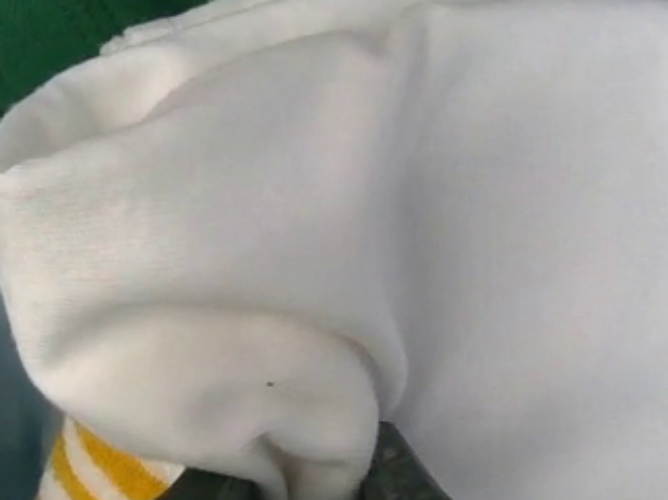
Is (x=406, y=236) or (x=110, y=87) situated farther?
(x=406, y=236)

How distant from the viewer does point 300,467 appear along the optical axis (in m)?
0.112

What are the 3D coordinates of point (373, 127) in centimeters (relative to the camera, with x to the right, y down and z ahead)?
(0.5, -1.7, 12.5)

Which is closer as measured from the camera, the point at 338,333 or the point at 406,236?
the point at 338,333

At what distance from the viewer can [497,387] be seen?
0.485 feet

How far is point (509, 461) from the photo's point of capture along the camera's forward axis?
148 mm

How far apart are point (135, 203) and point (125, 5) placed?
0.071 meters

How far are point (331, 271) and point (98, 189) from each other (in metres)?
0.031

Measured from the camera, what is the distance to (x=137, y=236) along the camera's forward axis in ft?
0.344

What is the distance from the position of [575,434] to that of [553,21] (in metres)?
0.069

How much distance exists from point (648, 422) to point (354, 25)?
82 millimetres

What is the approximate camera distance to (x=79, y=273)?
0.341ft

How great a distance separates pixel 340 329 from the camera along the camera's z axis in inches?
4.59

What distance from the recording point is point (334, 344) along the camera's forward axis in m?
0.115

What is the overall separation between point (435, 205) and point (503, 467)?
1.78 inches

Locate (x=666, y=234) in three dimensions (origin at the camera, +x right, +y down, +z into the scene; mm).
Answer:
(57, -2, 155)

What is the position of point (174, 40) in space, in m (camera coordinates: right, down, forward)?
(-0.022, -0.028, 0.125)

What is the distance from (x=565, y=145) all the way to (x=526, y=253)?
0.019m

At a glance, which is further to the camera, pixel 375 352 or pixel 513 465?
pixel 513 465

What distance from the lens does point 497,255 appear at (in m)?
0.148

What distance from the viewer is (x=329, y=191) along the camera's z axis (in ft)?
0.385
